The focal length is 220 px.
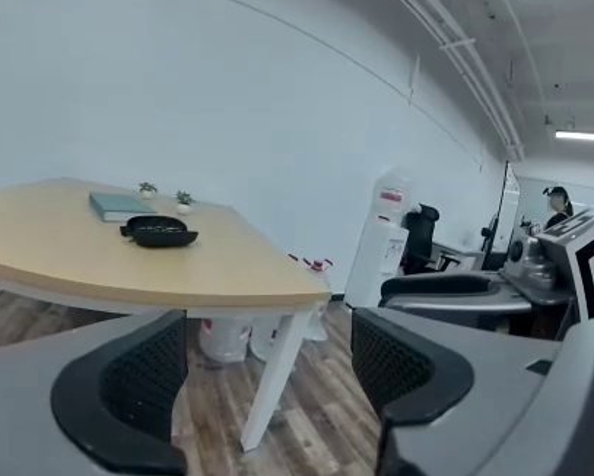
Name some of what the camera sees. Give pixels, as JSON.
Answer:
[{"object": "case", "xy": [162, 231]}]

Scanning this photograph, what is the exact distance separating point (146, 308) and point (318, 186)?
1518mm

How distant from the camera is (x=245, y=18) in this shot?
0.987 metres

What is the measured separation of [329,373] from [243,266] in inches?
42.93

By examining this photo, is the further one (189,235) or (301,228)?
(301,228)

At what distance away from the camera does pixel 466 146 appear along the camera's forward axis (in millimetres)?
2837

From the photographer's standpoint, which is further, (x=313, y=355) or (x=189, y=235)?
(x=313, y=355)

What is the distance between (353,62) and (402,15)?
119.2 cm

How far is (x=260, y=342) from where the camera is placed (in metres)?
1.190

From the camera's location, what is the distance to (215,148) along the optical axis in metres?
1.206

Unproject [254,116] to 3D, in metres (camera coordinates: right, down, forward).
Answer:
(-0.265, -0.785, 1.259)

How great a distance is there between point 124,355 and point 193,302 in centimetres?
32.9

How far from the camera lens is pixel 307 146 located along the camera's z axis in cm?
151.8

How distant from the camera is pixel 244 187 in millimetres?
1385

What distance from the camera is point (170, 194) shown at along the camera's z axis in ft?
3.817

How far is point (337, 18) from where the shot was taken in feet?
4.226

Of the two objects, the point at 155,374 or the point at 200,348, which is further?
the point at 200,348

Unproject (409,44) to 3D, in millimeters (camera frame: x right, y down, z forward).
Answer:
(1325, -2055, 1751)
